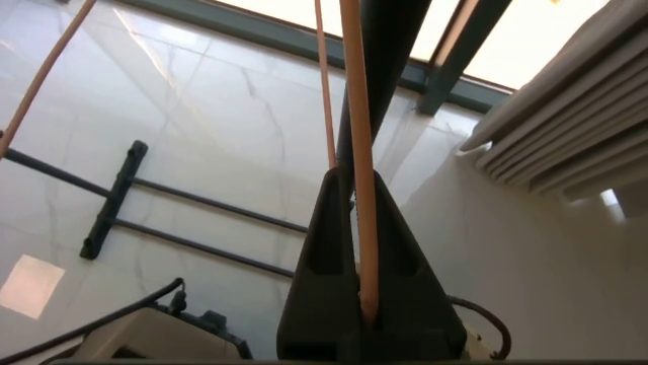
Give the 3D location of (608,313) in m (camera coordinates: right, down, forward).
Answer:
(0.875, 0.408, 0.991)

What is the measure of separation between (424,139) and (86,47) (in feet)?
3.78

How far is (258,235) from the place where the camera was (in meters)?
0.99

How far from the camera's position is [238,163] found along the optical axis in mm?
1019

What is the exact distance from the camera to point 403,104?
1.08m

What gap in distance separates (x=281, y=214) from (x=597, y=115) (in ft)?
2.63

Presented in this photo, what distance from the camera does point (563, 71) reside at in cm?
65.0

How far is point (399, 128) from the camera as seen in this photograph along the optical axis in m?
1.06

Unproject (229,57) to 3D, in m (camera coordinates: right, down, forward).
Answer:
(-0.308, -0.407, 1.069)

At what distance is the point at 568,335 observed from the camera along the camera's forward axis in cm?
97.8

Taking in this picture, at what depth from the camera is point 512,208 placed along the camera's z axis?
1041 millimetres

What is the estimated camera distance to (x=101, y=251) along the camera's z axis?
0.97m

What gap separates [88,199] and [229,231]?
44.4 centimetres

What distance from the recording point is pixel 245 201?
3.287 feet

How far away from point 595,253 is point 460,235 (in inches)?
17.19

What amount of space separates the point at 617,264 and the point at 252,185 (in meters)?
1.17

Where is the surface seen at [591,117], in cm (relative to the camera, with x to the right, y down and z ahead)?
(56.4, -13.5, 67.8)

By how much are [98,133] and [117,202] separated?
232 millimetres
